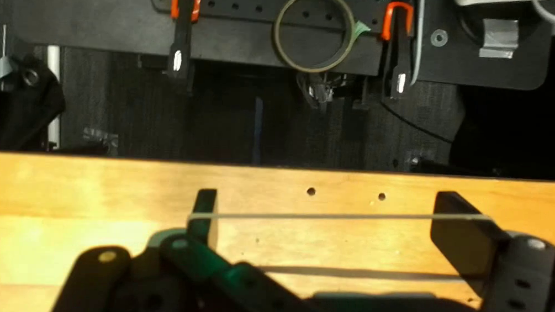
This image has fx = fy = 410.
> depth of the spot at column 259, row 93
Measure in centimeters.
127.0 cm
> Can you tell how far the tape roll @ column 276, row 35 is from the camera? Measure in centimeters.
43.4 cm
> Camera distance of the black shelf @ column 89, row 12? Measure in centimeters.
41.7 cm
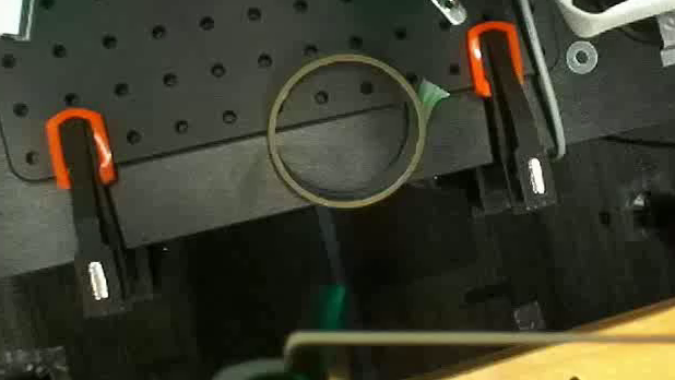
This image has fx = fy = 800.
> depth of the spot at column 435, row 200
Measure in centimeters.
129.6 cm
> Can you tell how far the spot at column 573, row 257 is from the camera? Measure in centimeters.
131.1 cm
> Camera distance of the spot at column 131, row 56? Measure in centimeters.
43.7 cm
